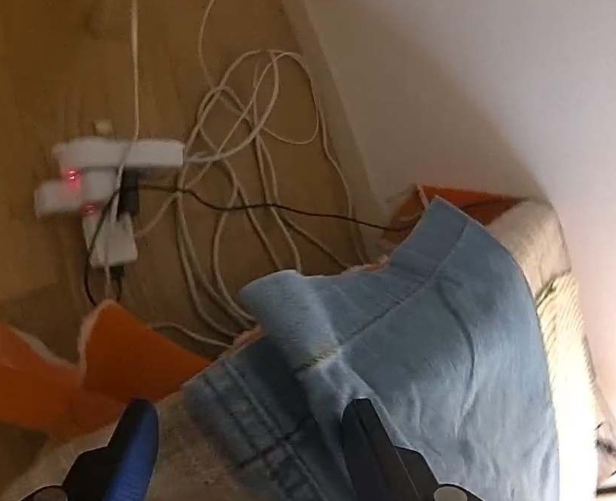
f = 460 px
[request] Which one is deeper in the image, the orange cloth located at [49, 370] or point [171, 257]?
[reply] point [171, 257]
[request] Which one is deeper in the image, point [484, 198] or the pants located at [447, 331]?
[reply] point [484, 198]
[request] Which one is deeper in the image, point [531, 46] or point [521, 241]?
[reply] point [531, 46]
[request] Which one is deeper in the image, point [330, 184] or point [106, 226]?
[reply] point [330, 184]
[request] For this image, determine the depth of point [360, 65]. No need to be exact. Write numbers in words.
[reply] thirty-two inches
